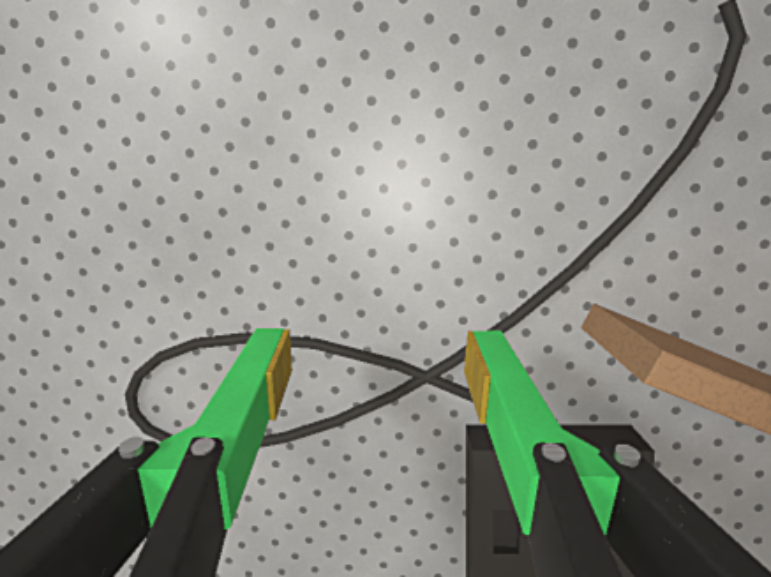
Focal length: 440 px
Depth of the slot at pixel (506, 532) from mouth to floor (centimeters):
0.4
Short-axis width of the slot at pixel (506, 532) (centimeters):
1.1
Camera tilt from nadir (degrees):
15
